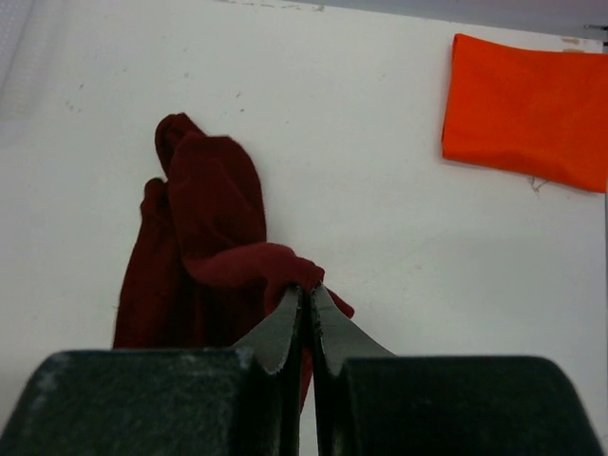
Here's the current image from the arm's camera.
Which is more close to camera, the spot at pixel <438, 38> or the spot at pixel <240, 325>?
the spot at pixel <240, 325>
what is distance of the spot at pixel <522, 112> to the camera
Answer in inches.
20.1 in
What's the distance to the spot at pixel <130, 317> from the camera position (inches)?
18.5 in
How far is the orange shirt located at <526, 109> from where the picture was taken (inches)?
20.1 in
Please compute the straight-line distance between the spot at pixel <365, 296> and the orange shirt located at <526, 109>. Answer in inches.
13.4 in
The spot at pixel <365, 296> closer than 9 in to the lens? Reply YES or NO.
NO
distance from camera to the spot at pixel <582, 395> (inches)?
18.1 in
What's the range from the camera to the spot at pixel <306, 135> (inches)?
21.5 in
